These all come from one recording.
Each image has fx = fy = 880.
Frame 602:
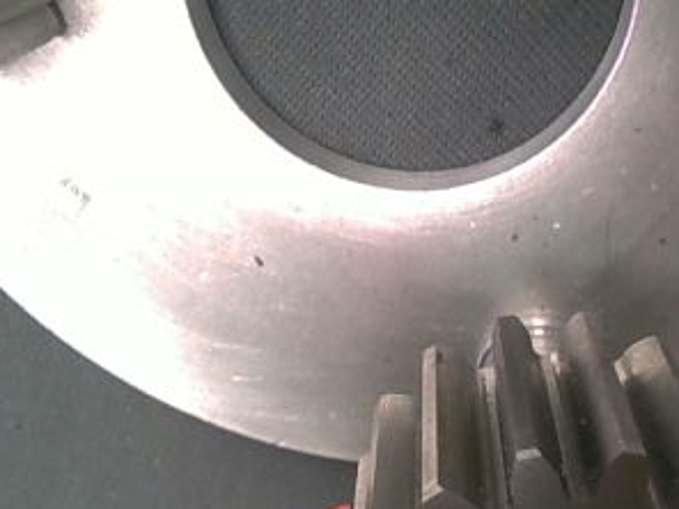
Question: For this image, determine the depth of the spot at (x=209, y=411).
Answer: approx. 5.1 inches

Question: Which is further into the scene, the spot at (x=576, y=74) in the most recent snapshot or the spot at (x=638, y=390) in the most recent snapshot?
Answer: the spot at (x=576, y=74) in the most recent snapshot

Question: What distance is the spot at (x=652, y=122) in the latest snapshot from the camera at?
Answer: approx. 4.0 inches

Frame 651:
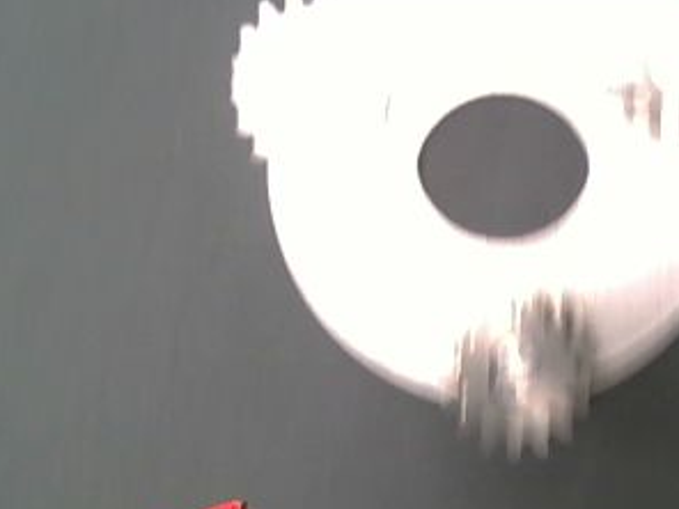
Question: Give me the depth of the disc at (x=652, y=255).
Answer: approx. 9.7 inches

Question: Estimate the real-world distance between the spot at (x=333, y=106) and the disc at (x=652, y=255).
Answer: approx. 4.0 inches

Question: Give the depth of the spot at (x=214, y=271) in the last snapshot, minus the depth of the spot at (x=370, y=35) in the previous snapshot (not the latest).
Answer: 6.8 inches

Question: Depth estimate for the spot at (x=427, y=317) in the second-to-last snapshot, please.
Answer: approx. 4.6 inches

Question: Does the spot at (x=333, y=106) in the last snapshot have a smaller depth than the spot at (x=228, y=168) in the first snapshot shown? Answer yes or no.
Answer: no

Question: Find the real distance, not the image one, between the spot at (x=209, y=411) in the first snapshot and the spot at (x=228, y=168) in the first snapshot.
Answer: approx. 1.4 inches

